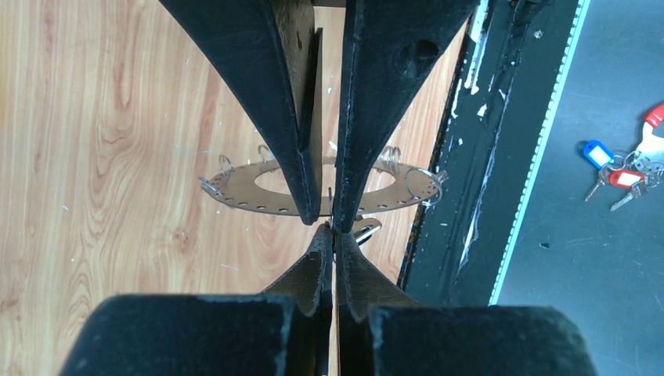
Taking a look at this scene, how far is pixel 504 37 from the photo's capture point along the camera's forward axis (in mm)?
392

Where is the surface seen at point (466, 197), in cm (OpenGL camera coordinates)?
(16.1, -0.7, -42.5)

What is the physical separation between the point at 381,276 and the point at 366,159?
0.032 metres

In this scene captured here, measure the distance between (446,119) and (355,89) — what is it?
368 mm

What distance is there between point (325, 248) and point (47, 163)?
42.6 cm

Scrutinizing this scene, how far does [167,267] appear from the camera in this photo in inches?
16.30

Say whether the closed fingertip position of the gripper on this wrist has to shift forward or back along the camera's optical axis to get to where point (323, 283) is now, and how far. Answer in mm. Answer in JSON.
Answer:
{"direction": "back", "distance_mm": 64}

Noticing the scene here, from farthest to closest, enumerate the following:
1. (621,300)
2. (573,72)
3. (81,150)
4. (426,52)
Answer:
(621,300) → (573,72) → (81,150) → (426,52)

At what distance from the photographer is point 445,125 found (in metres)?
0.411

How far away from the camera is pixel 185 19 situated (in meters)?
0.058

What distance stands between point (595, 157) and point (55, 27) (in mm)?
641

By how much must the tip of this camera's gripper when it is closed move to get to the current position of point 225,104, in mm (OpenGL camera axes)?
(-127, 116, -234)

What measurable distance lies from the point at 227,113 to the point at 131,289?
0.249 meters

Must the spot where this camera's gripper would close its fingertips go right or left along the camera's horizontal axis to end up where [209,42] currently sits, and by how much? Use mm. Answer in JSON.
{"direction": "left", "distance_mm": 23}

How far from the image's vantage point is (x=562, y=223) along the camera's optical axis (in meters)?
0.441

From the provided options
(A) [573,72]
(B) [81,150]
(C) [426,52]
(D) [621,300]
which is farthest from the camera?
(D) [621,300]

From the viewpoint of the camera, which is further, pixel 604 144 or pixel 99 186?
pixel 604 144

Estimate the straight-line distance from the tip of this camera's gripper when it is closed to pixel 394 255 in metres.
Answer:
0.301

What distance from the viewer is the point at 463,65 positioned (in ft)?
1.301

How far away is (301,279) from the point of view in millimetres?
87

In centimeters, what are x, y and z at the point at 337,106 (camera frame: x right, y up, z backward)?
(-0.1, 9.8, -39.2)

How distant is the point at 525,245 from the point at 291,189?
0.430 m

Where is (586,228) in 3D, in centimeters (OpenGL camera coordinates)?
(32.9, -4.9, -44.5)

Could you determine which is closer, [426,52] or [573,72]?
[426,52]

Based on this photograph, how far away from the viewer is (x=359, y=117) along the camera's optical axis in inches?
3.15

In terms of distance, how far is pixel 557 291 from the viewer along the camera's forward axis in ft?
1.507

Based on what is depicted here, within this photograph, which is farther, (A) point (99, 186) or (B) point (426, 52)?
(A) point (99, 186)
